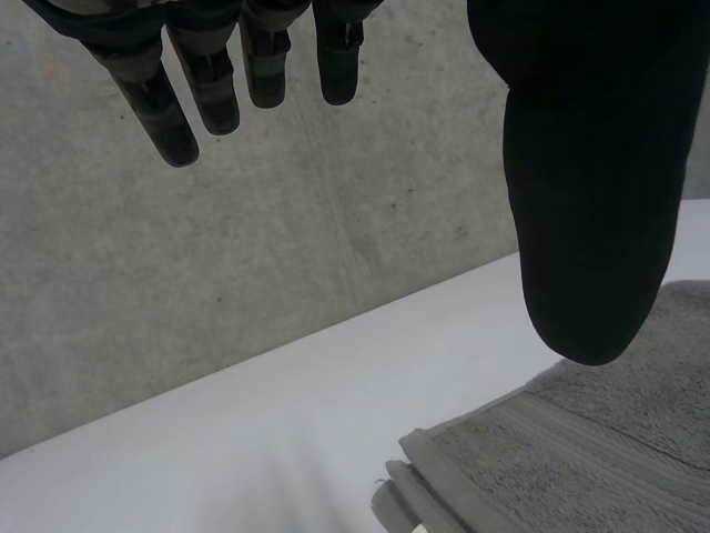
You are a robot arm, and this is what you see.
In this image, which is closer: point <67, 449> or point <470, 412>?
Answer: point <470, 412>
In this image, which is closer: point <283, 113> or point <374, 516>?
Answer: point <374, 516>
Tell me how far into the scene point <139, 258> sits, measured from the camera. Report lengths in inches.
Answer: 23.3
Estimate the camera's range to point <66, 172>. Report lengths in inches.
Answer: 21.8
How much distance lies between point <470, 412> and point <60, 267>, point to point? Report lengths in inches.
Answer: 21.0
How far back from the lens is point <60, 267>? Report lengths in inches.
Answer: 22.1
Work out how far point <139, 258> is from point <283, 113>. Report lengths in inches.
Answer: 11.4
